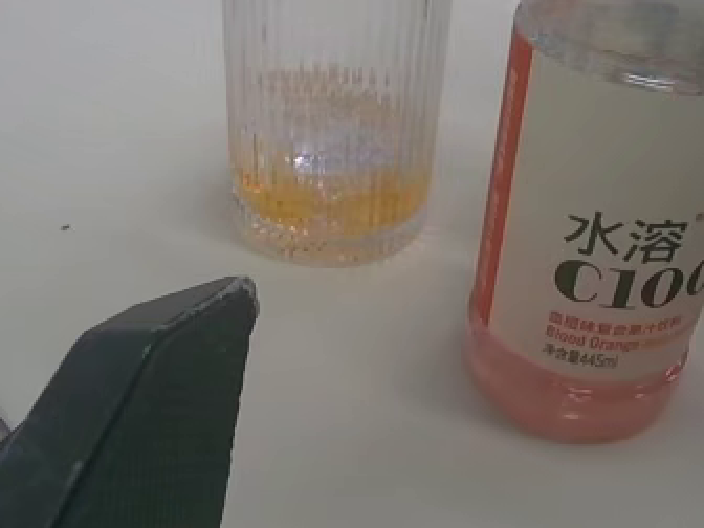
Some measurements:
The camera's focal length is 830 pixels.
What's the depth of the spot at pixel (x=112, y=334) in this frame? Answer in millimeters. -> 78 mm.
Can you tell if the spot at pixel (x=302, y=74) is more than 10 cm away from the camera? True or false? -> True.
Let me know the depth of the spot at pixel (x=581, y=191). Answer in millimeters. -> 182 mm.
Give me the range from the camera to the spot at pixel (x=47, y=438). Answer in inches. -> 2.6 in.
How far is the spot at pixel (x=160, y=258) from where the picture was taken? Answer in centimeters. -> 27.5 cm.
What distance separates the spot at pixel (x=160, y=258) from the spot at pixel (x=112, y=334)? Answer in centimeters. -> 20.0 cm.
